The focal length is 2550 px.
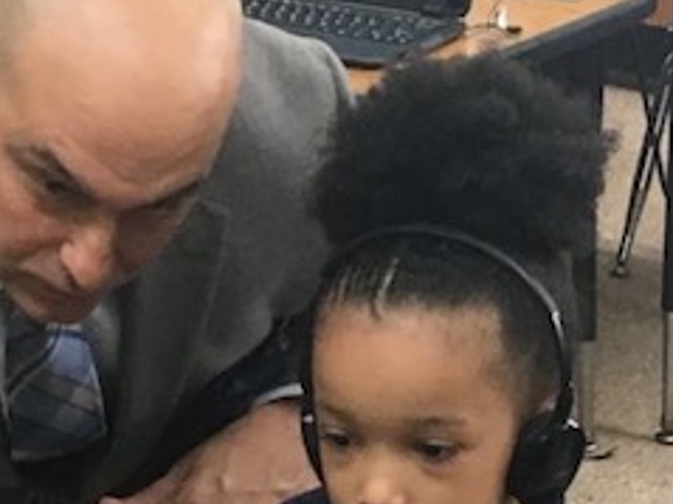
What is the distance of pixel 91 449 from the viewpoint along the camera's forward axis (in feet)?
6.61

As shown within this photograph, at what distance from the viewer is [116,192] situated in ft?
5.18

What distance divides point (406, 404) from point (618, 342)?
2685mm

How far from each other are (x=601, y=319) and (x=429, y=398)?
2.75m

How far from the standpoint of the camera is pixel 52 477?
2030 millimetres

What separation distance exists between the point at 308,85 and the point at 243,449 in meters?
0.29

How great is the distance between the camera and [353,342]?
1.63 metres

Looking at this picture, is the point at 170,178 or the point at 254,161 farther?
the point at 254,161

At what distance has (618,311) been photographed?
4.40m

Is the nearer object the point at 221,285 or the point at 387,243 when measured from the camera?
the point at 387,243

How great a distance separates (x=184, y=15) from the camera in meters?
1.62

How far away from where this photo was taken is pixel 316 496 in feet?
5.68

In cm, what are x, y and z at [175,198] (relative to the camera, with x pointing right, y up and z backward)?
(-10, 3, -162)

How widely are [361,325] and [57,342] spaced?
0.36 metres

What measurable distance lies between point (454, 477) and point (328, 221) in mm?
218

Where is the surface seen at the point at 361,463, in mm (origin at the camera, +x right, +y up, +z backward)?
(16, -134, -1623)

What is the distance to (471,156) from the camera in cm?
166

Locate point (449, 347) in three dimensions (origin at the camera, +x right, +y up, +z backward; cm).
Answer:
(7, -6, -162)

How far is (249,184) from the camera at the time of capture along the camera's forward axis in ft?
6.39

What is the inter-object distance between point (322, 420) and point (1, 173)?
26 centimetres
